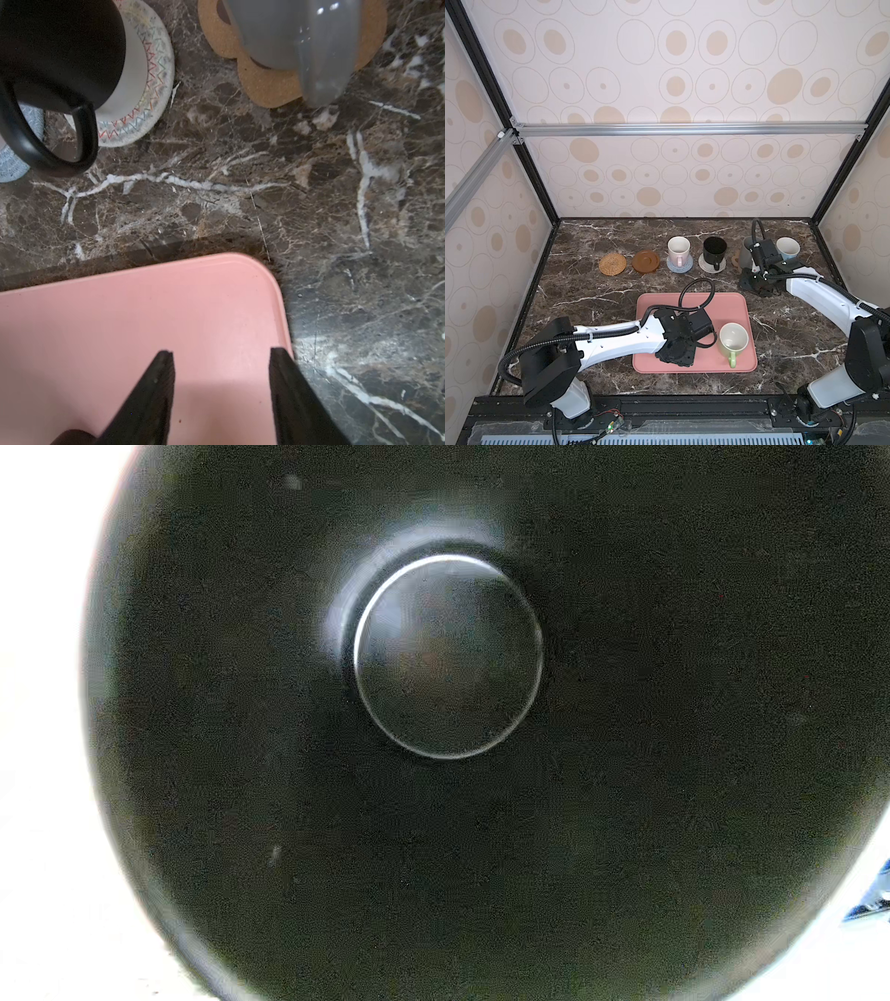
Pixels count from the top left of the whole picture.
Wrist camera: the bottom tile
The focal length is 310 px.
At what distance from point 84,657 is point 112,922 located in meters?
0.189

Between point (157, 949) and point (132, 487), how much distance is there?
209 mm

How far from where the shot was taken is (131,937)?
0.158 m

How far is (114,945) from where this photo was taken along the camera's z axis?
15.9cm

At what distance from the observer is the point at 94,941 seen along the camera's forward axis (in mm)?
157

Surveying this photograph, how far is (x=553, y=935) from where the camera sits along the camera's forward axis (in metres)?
0.064

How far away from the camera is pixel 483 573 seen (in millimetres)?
128

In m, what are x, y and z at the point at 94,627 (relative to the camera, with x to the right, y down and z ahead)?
(-0.049, -0.013, 0.044)

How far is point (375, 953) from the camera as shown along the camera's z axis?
59 mm

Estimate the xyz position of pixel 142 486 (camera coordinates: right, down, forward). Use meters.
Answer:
(-0.043, -0.032, 0.044)

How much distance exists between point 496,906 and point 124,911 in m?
0.192

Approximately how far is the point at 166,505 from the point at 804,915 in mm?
115

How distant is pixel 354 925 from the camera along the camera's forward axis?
0.063 metres

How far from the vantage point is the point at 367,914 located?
66mm

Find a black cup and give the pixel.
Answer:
[448, 657]
